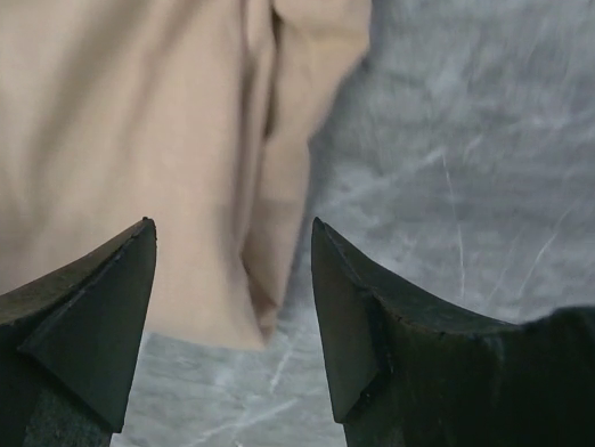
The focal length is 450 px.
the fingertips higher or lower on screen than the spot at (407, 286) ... Higher.
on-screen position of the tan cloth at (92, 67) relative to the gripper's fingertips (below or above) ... Above.
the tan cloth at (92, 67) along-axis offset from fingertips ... 8.1 centimeters.
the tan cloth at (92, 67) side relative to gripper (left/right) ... Left.
